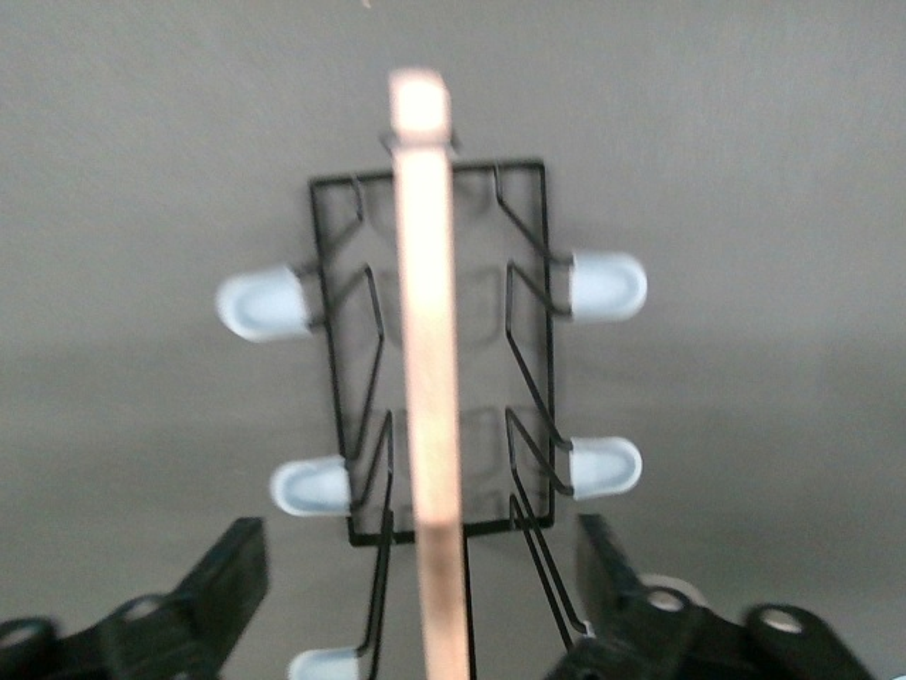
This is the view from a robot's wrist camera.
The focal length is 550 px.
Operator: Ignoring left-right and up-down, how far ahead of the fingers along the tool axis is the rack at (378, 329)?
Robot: 0.166 m
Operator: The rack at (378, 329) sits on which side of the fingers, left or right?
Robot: left
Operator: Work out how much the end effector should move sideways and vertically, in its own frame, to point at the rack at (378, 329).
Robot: left 0.036 m and up 0.058 m
